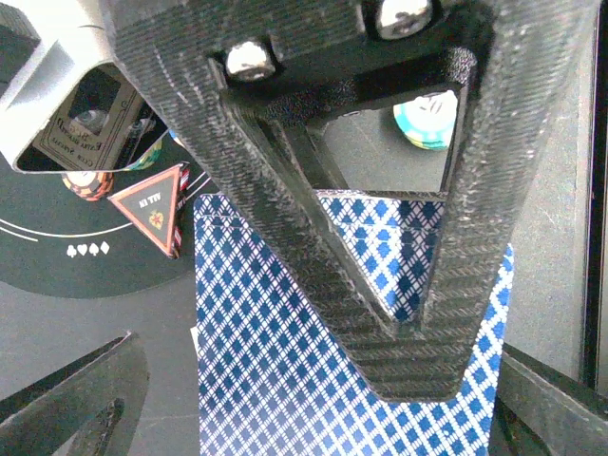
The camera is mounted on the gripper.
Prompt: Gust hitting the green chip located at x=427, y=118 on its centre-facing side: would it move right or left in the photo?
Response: right

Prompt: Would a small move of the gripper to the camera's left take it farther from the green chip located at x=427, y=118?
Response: yes

